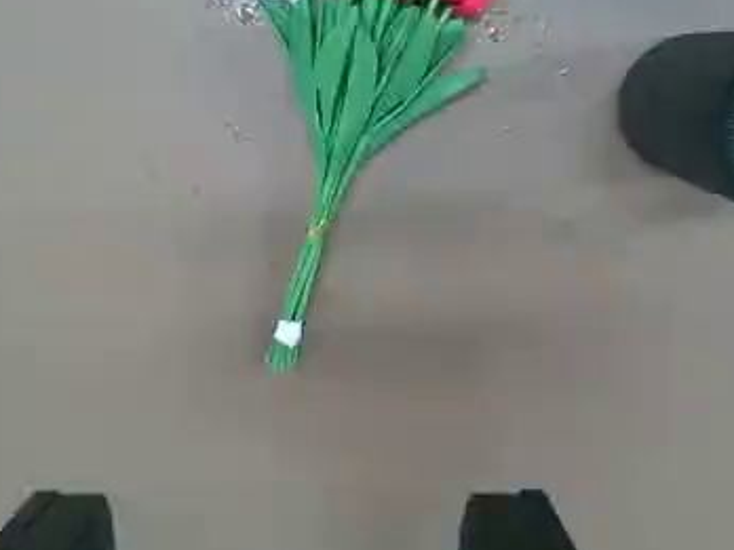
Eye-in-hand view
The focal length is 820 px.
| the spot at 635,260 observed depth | 60.6 cm. |
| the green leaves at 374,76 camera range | 54.8 cm. |
